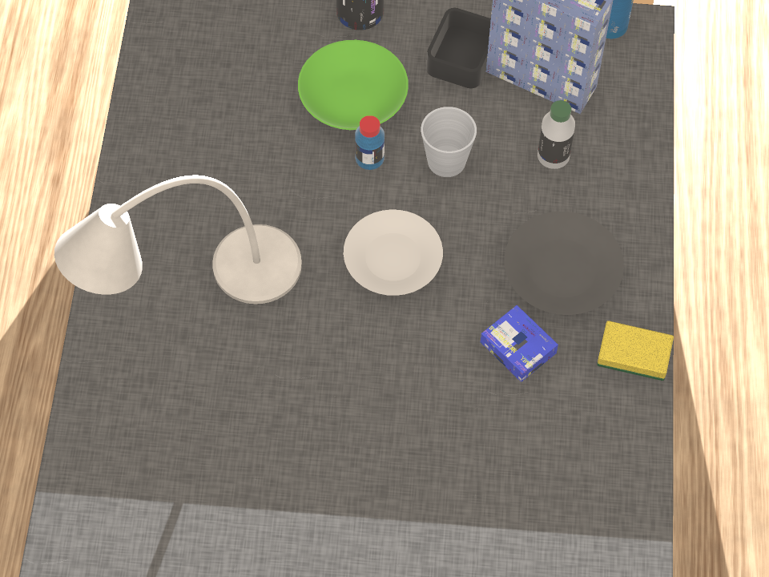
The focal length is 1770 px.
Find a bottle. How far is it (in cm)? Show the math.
Position in the image: (556, 135)
Edge pixels: (541, 131), (573, 137)
Size in the image = sqrt((573 - 541)^2 + (137 - 131)^2) = 33 px
Real size: about 4.7 cm
Distance from the camera = focal length * real size / size in the image = 1770 * 4.7 / 33 = 252.1 cm
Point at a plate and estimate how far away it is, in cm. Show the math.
Position in the image: (392, 252)
Edge pixels: (344, 252), (442, 252)
Size in the image = 442 - 344 = 98 px
Real size: about 14.3 cm
Distance from the camera = focal length * real size / size in the image = 1770 * 14.3 / 98 = 258.3 cm
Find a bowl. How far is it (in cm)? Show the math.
Position in the image: (352, 83)
Edge pixels: (298, 84), (408, 84)
Size in the image = 408 - 298 = 110 px
Real size: about 16.8 cm
Distance from the camera = focal length * real size / size in the image = 1770 * 16.8 / 110 = 270.3 cm
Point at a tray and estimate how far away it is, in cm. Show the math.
Position in the image: (460, 48)
Edge pixels: (449, 82), (472, 12)
Size in the image = sqrt((472 - 449)^2 + (82 - 12)^2) = 74 px
Real size: about 11.9 cm
Distance from the camera = focal length * real size / size in the image = 1770 * 11.9 / 74 = 284.6 cm
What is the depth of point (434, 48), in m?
2.73
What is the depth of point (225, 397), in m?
2.47
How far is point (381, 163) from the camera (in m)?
2.66
